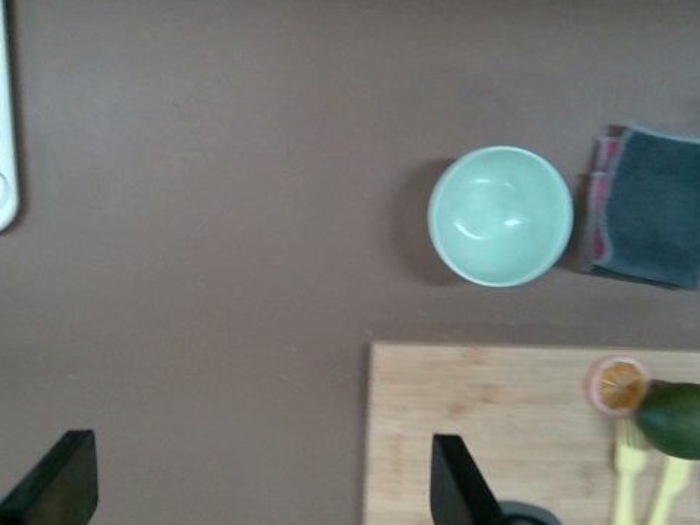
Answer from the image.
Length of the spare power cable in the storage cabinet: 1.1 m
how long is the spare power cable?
The spare power cable is 1.1 m long.
30 in: is the spot at (171, 187) farther than that from the camera?
no
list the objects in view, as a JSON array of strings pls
["mint green bowl", "folded cloth", "wooden cutting board", "citrus slice", "avocado", "pale yellow fork", "pale yellow utensil", "white object at left edge"]
From this vantage point, how far off is the avocado at (691, 421), in inches? Tell me briefly.
Depth: 20.3 in.
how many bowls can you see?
just one
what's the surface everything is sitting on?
It's a plain grey-brown tabletop.
Would you say the spot at (252, 378) lies more than 50 in from where the camera is?
no
